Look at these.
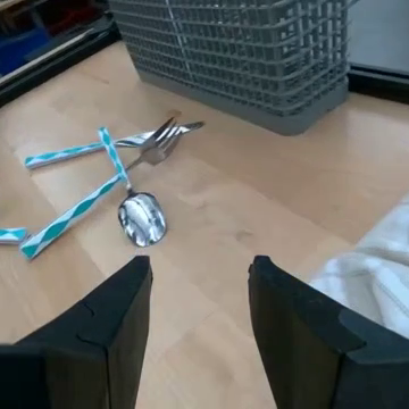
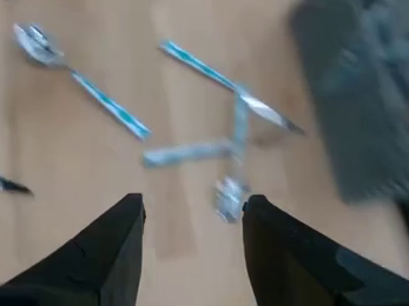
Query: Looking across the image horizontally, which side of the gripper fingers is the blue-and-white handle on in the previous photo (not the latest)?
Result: Left
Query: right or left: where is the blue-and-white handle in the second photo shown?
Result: Left
